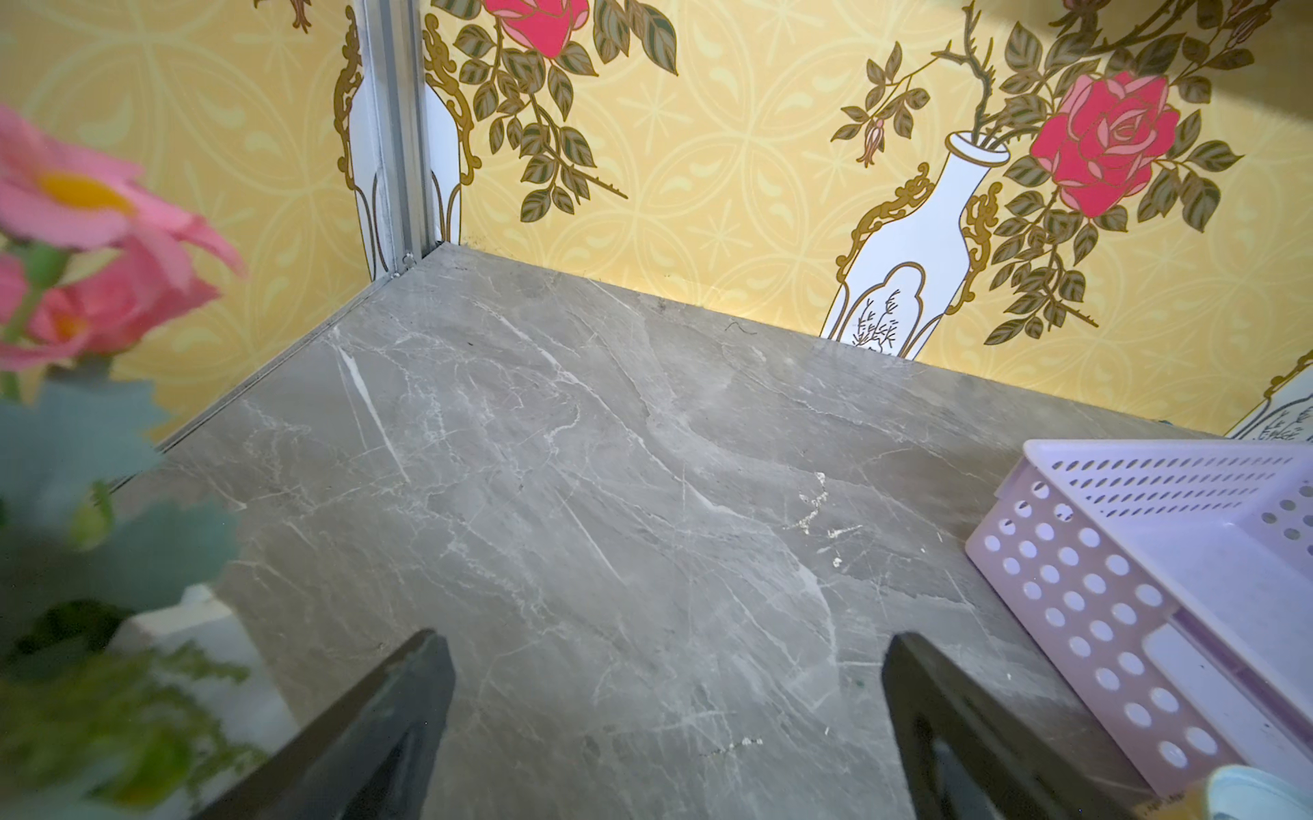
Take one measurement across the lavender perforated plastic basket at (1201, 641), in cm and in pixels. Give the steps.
Actual size ≈ 18.8 cm
Edges: (1139, 441), (1139, 770)
Size in the image = 770 − 441 = 329 px
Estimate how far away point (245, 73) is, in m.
0.29
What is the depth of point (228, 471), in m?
0.23
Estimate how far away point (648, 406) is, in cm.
34.8
